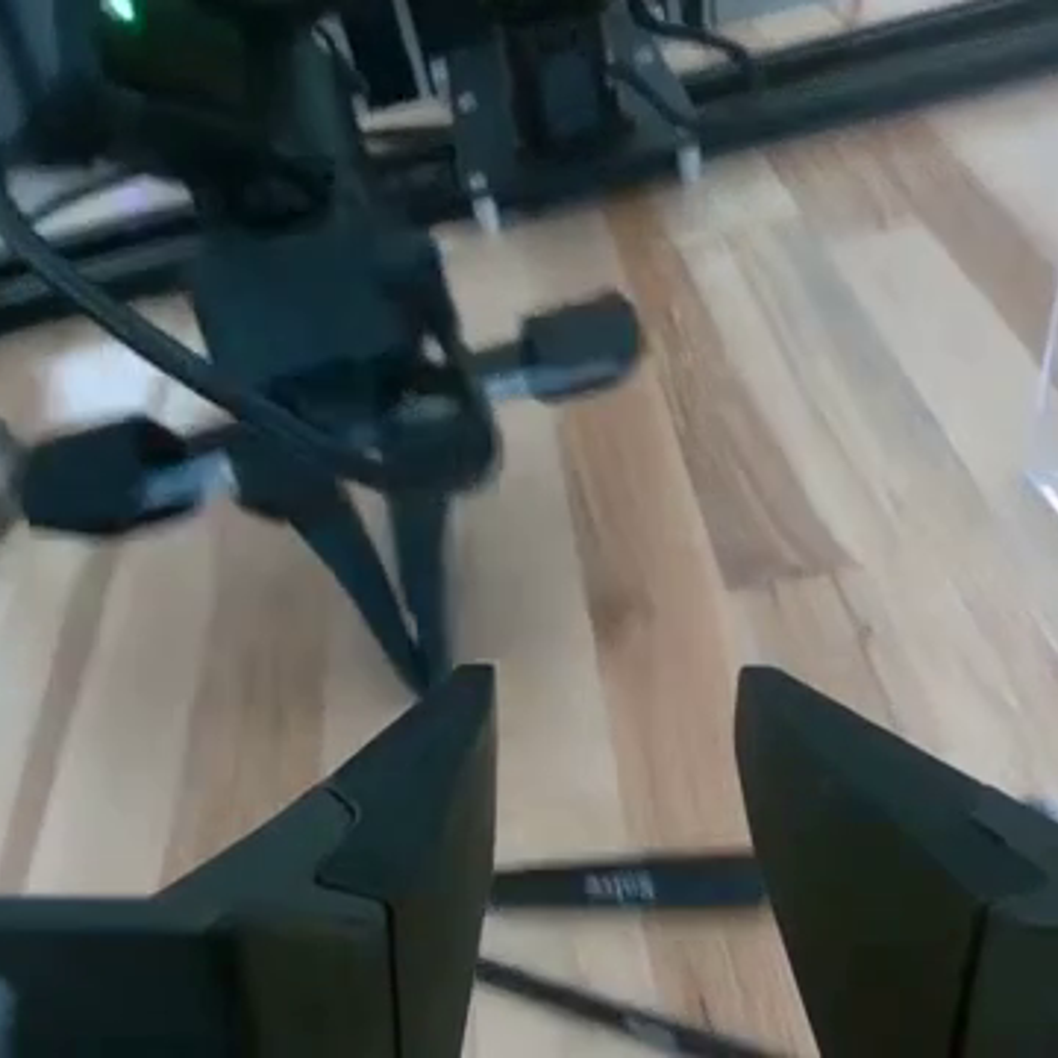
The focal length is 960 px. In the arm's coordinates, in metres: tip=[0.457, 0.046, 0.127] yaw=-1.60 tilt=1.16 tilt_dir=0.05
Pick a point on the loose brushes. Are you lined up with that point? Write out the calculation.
Loose brushes: at (636, 883)
Spot straight below the gripper: below the picture
Offset right in the picture ≈ -0.009 m
Offset up in the picture ≈ 0.041 m
Picture right, in the arm's axes = (cos(yaw), sin(yaw)) = (cos(-1.60), sin(-1.60)) = (-0.029, -1.000)
Picture up, in the arm's axes = (-sin(yaw), cos(yaw)) = (1.000, -0.029)
Move = offset right × picture right + offset up × picture up = -0.009 × (-0.029, -1.000) + 0.041 × (1.000, -0.029) = (0.041, 0.008) m
Target = tip + move = (0.457, 0.046) + (0.041, 0.008) = (0.498, 0.054) m
Length of the move = √(0.041² + 0.008²) = 0.042 m
Lined up (within 0.02 m)? 0.042 ≥ 0.02, so no
